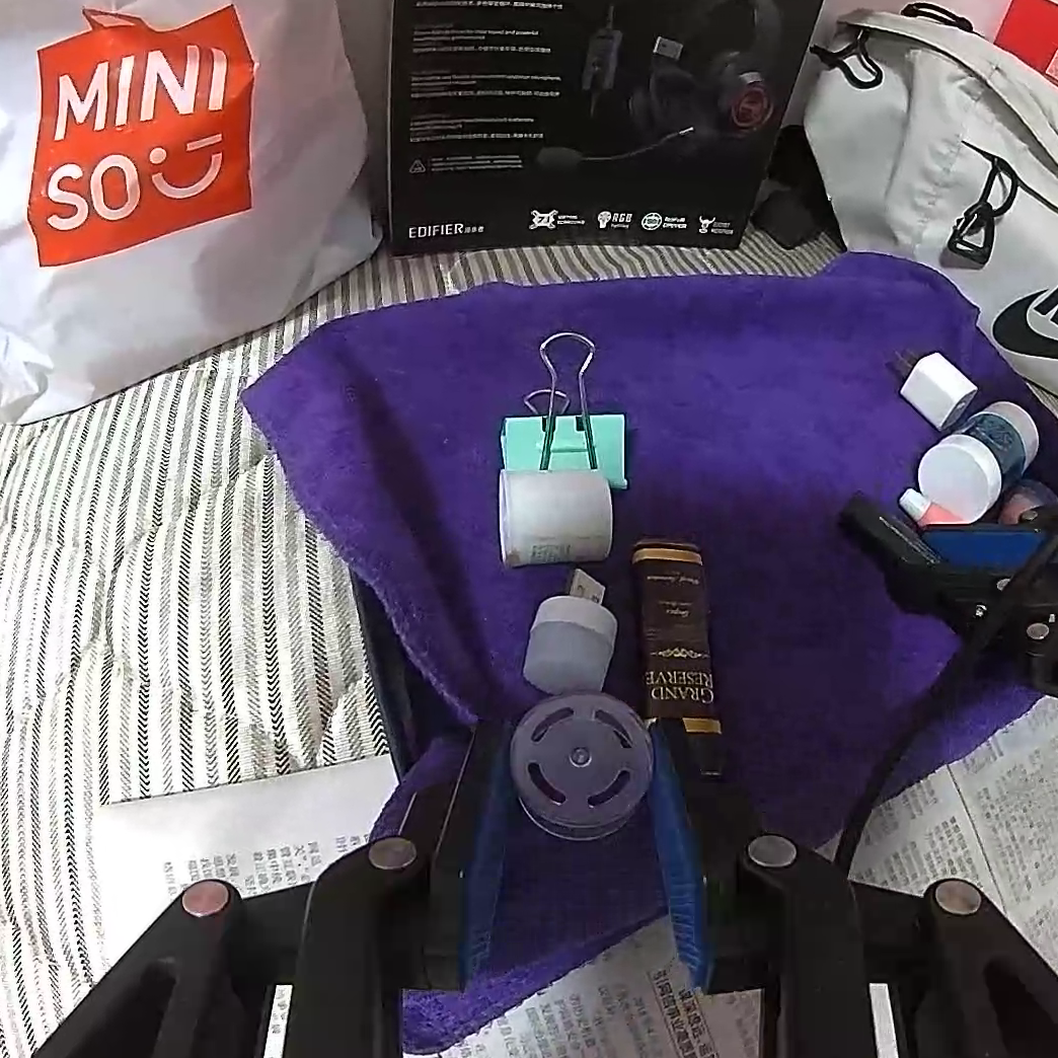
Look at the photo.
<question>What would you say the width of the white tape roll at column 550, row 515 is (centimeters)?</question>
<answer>3</answer>
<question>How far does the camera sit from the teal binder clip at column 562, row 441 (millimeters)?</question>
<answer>203</answer>
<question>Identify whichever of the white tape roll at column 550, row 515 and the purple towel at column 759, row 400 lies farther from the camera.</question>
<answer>purple towel</answer>
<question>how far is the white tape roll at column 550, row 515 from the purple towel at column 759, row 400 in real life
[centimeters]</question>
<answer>13</answer>
